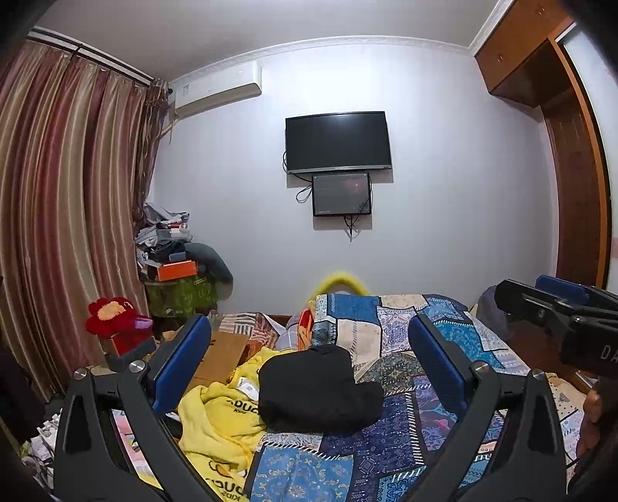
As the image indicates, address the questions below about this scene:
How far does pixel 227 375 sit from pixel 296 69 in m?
2.071

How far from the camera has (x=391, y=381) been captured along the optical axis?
0.523 m

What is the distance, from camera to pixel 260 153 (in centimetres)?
167.7

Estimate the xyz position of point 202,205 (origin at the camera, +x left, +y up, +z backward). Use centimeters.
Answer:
(89.1, 36.0, -180.6)

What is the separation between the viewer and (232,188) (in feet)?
5.731

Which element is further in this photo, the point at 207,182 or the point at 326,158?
the point at 207,182

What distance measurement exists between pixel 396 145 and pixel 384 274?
36.99 inches

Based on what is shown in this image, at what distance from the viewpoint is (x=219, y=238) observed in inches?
71.36

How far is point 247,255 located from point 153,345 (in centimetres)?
101.3

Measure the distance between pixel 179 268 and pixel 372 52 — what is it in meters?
2.222

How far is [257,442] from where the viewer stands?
350 millimetres

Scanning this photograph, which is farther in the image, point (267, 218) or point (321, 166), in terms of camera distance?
point (267, 218)

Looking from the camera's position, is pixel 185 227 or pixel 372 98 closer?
pixel 372 98

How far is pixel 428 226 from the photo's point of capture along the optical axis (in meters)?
1.540

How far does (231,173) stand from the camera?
5.687ft

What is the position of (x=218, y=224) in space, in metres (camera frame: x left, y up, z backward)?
(0.728, 0.189, -1.800)

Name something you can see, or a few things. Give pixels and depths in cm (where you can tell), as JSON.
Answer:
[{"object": "yellow garment", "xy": [220, 421], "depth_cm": 38.2}, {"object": "TV", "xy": [338, 141], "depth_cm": 150.4}, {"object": "striped curtain", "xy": [66, 212]}, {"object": "wooden wardrobe", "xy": [572, 174]}, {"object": "blue patchwork bedspread", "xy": [390, 340], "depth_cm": 75.9}, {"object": "cardboard sheet", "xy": [220, 355], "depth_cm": 76.9}]

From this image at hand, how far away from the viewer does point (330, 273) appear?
170.5cm
